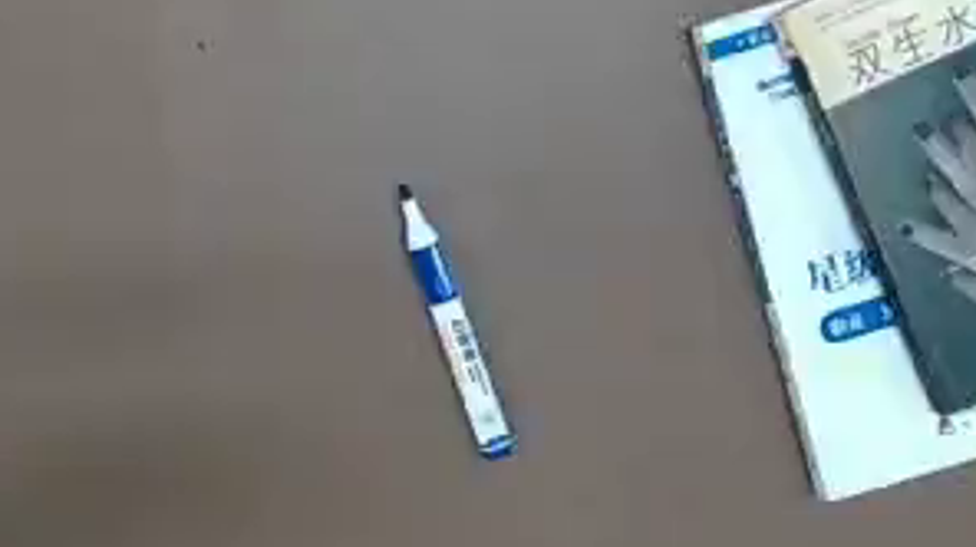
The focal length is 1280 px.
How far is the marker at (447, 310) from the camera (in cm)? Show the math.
Real span ~ 13.8 cm
Opposite edges: (401, 185), (501, 457)
Span in the image = sqrt((501 - 401)**2 + (457 - 185)**2) = 290 px
Distance from the camera = focal length * real span / span in the image = 1280 * 13.8 / 290 = 60.9 cm
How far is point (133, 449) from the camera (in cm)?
61.2
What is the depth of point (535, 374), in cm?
61.5
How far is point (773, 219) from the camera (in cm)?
60.4
